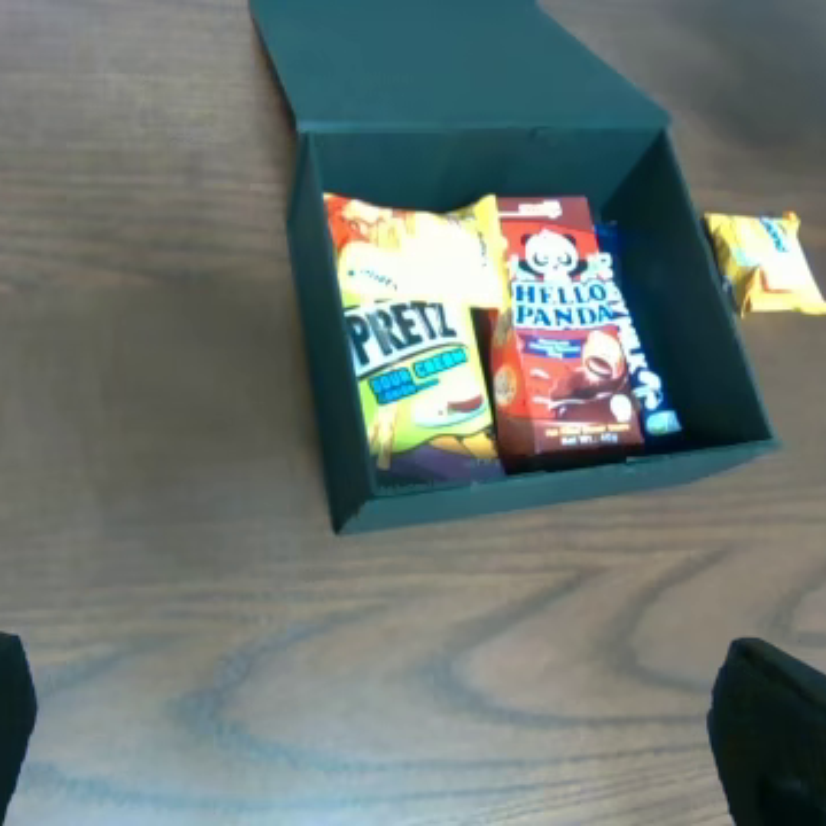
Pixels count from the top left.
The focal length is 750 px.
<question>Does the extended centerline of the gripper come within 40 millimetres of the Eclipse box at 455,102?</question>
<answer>no</answer>
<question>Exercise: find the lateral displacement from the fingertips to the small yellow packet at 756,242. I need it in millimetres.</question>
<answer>235 millimetres right</answer>
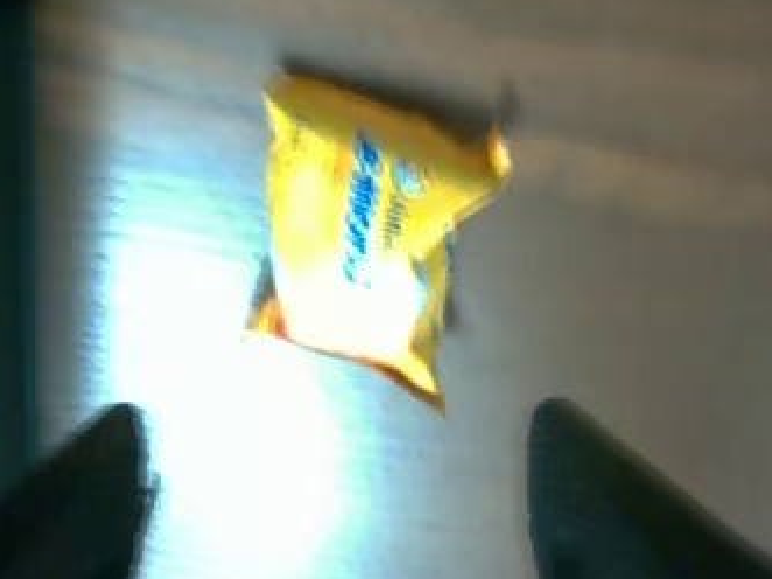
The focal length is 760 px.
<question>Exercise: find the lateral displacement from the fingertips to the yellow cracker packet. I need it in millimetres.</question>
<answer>11 millimetres right</answer>
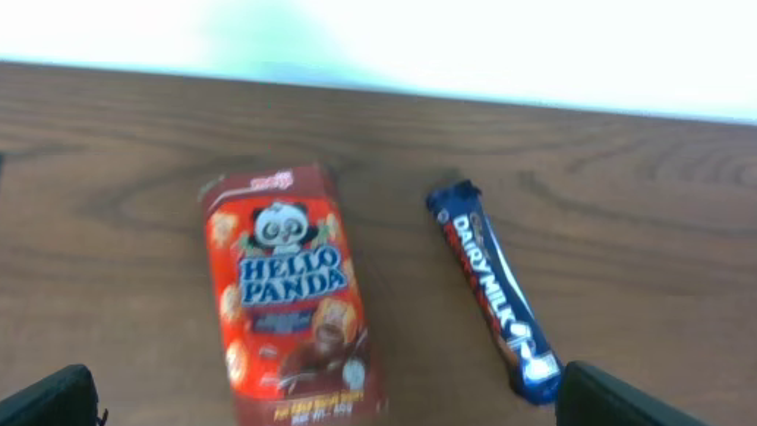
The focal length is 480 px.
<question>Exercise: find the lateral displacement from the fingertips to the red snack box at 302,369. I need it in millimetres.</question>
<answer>9 millimetres left</answer>
